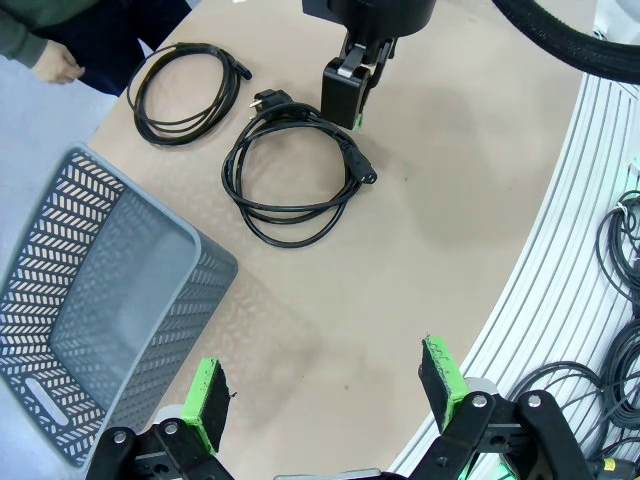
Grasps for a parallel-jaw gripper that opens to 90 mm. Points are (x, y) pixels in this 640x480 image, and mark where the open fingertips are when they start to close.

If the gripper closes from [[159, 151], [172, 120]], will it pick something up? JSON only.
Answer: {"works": true}

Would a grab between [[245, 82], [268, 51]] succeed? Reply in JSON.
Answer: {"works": false, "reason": "off_balance"}

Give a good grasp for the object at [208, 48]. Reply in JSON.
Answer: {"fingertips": [[210, 99], [238, 108]]}

